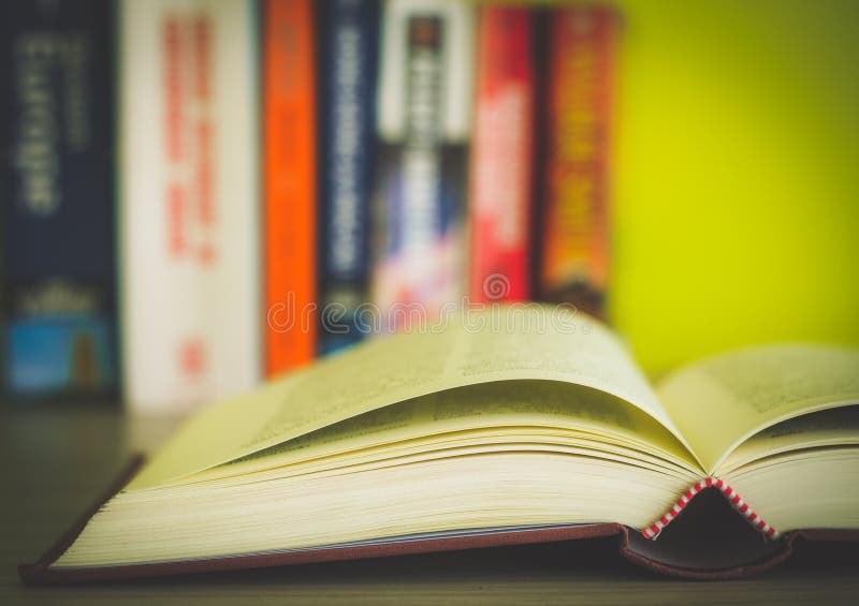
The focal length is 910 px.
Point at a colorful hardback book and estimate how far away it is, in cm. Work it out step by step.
Location: (577, 156)
Opposite edges: (574, 304), (583, 5)
Size in pixels = √((583 − 574)² + (304 − 5)²) = 299 px
Real size ≈ 15.0 cm
Distance = focal length × real size / size in pixels = 910 × 15.0 / 299 = 45.7 cm
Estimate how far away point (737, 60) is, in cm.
50.6
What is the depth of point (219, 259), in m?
0.452
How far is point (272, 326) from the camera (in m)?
0.458
